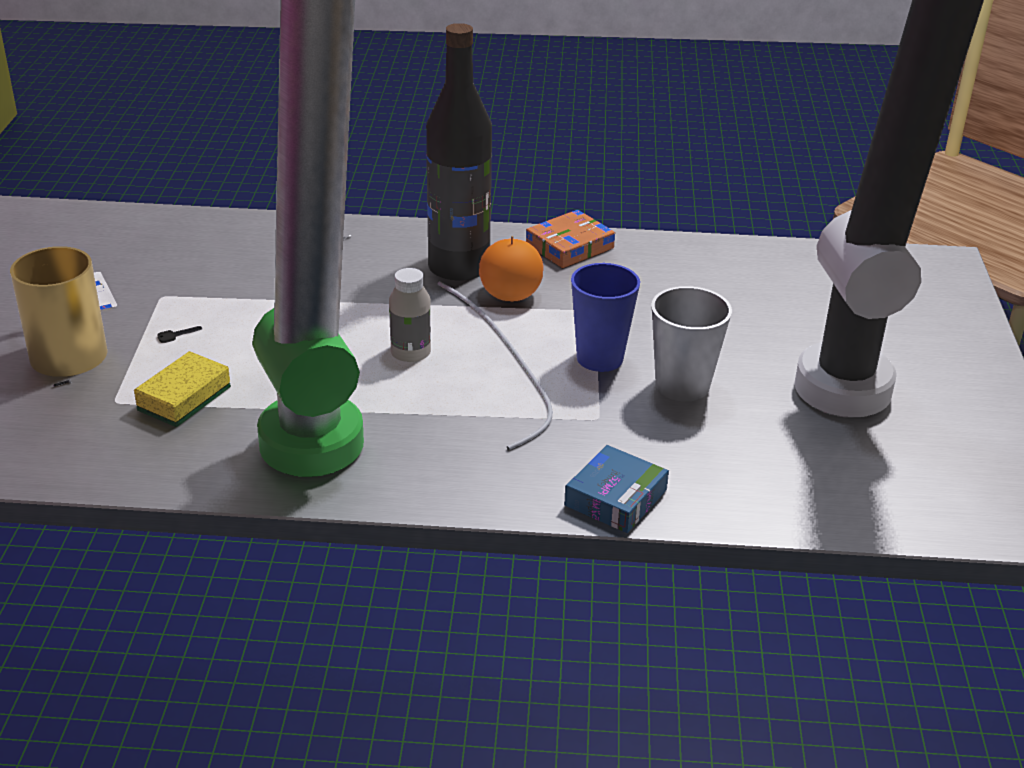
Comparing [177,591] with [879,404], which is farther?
[177,591]

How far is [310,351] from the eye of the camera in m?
1.276

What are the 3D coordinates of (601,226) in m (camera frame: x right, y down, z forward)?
(0.112, -0.198, 1.732)

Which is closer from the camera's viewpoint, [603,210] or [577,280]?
[577,280]

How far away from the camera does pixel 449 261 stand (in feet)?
5.415

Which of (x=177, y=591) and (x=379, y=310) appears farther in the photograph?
(x=177, y=591)

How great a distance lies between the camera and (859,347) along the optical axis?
1425 mm

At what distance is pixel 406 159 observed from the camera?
3.797 m

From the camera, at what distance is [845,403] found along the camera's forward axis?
4.727 feet

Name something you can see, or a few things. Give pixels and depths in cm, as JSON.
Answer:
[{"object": "box", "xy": [570, 238], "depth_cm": 170.6}]

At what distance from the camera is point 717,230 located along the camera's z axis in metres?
3.510

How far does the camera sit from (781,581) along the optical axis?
246.4cm

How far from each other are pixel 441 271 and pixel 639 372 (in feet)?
0.973

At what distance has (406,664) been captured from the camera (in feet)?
7.485

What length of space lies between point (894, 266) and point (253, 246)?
789mm

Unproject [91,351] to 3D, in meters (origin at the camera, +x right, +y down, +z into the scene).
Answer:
(-0.453, -0.035, 1.486)

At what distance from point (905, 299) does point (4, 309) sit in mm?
1000

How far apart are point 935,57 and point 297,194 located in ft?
1.924
